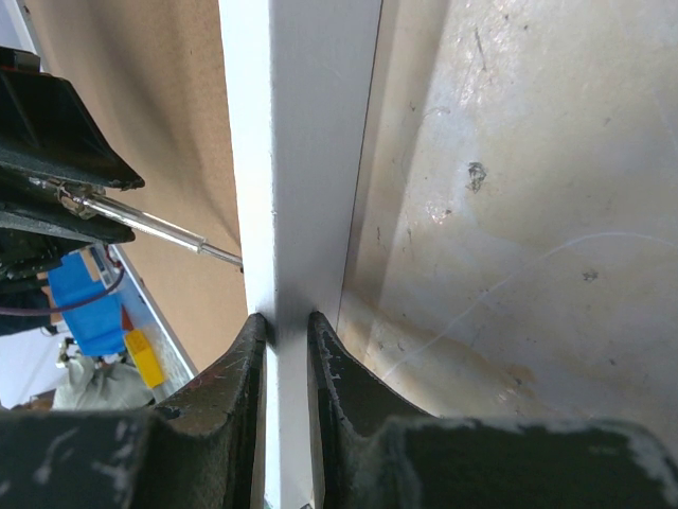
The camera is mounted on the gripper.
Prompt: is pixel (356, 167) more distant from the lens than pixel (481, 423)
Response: Yes

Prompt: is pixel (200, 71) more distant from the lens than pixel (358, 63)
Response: Yes

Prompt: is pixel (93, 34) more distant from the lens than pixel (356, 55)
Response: Yes

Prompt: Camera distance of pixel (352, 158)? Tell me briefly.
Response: Looks like 110 mm.

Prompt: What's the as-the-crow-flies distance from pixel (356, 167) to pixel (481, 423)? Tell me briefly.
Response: Close to 85 mm.

